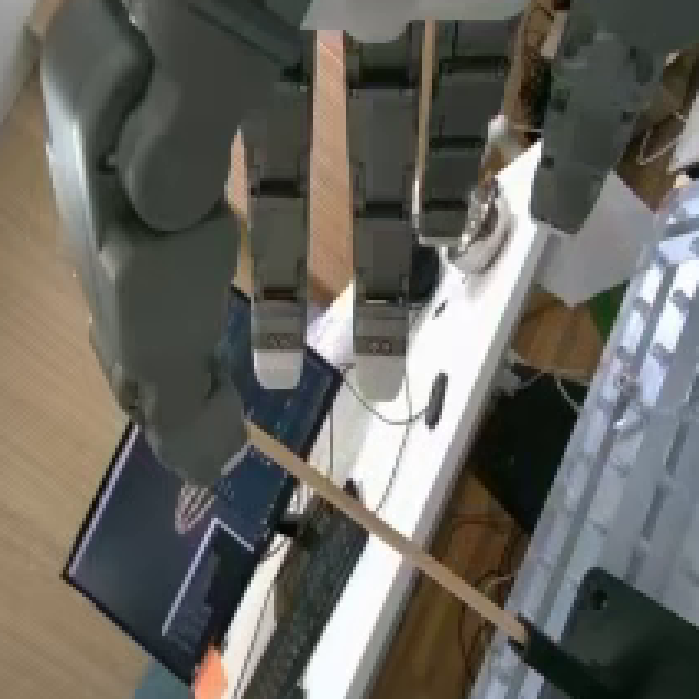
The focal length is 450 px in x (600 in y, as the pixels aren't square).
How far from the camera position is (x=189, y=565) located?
34.33 inches

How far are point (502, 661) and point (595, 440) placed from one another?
0.345 feet

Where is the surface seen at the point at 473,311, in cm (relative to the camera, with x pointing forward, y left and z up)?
(66.1, -18.1, 4.2)

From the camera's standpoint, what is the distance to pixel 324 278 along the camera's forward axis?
2.445 metres

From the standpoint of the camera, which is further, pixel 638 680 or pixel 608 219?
pixel 608 219

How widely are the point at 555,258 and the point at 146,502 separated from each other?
31.14 inches

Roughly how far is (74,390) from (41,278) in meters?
0.464

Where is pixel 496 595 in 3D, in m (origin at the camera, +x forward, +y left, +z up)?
(1.462, -0.475, -0.600)

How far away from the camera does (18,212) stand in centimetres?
226.4

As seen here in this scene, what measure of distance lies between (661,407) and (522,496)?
1.995 feet

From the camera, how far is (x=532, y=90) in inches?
108.81

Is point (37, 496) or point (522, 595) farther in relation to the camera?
point (37, 496)

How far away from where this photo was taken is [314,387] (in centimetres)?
87.7

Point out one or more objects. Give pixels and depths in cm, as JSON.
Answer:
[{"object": "chopstick", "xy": [390, 539], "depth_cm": 16.5}, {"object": "black mount", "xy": [631, 644], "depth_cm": 17.3}]

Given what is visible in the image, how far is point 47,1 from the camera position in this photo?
2.055 m

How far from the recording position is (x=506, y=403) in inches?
38.24

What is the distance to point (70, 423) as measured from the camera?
2.350m
